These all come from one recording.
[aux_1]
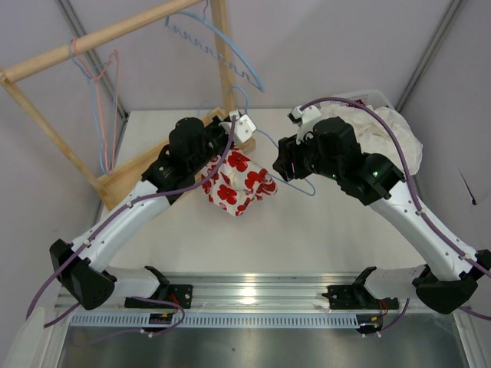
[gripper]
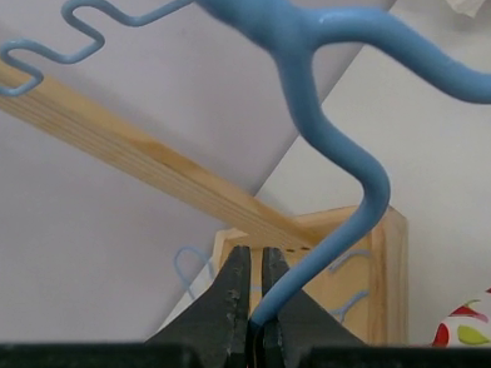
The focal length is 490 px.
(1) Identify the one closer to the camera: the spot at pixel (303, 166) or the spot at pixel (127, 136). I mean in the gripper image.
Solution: That's the spot at pixel (127, 136).
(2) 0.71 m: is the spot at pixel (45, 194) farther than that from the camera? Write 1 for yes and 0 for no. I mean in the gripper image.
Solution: 0
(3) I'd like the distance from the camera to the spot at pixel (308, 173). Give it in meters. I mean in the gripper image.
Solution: Somewhere near 0.640 m.
